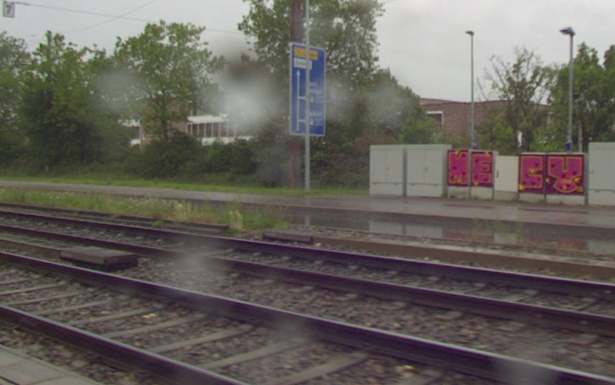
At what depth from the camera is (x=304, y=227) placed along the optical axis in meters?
14.0

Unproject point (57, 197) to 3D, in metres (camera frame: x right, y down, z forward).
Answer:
(-6.63, 0.10, 19.84)

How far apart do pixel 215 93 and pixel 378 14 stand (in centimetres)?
1381

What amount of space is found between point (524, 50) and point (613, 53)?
15522 mm

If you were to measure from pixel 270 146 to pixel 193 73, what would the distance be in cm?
914

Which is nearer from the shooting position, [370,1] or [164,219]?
[164,219]

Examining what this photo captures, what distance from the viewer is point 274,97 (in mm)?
44818

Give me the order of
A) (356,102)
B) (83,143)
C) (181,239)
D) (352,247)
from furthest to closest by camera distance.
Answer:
(83,143) → (356,102) → (181,239) → (352,247)

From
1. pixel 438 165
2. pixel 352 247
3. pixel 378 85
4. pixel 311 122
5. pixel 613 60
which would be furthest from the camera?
pixel 378 85

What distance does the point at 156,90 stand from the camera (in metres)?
50.3

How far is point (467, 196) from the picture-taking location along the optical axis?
21.3m

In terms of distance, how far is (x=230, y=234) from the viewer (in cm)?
1339

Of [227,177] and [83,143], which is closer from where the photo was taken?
[227,177]

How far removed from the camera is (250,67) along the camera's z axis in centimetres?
4954

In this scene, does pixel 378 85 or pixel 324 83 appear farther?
pixel 378 85

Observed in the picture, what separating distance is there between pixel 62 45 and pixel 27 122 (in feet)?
21.8

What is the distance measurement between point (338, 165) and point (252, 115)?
234 inches

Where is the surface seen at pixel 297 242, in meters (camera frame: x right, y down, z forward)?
(-0.16, 0.82, 12.39)

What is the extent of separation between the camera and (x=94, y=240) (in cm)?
1194

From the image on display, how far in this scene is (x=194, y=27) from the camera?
5141 centimetres

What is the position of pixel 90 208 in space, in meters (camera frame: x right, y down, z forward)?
(-5.18, 0.34, 17.81)

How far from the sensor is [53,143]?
60290 mm

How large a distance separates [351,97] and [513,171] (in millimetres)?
23863
